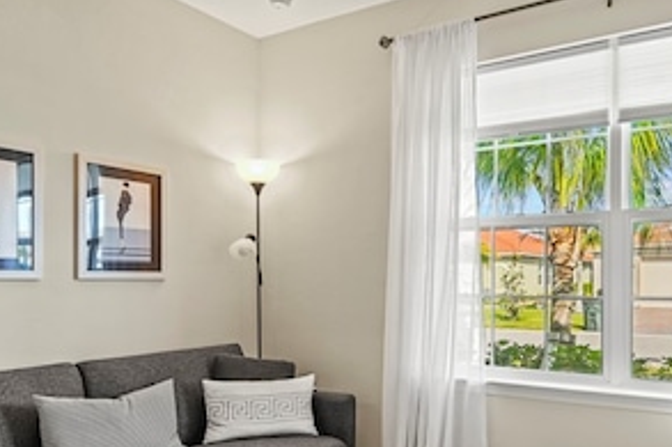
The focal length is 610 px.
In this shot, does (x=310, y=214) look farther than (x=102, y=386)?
Yes

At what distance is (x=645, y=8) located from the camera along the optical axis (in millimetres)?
2624

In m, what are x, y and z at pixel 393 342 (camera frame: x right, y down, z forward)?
(0.31, 0.63, 3.13)

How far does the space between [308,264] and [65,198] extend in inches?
51.8

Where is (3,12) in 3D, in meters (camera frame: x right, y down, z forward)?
(-1.38, -0.87, 2.89)

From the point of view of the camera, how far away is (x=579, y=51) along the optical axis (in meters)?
2.86

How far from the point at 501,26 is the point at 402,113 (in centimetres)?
64

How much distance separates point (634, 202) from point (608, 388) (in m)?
0.85

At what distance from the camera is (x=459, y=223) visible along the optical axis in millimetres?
3008

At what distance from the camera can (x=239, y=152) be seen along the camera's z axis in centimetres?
389

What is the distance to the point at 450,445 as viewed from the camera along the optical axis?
113 inches

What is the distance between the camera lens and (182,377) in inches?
124

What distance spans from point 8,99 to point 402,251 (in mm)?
1873

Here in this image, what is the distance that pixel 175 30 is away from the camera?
11.7 ft

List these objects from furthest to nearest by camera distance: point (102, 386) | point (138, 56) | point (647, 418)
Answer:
point (138, 56)
point (102, 386)
point (647, 418)

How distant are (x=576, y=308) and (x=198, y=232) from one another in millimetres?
2112

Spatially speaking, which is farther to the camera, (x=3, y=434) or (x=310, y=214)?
(x=310, y=214)

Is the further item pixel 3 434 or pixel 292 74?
pixel 292 74

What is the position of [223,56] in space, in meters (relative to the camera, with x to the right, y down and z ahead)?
(-0.63, -0.96, 3.84)

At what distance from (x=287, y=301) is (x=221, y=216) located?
64 cm

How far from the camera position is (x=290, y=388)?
306 cm

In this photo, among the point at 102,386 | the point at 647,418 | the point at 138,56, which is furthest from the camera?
the point at 138,56

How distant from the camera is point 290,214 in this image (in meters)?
3.81
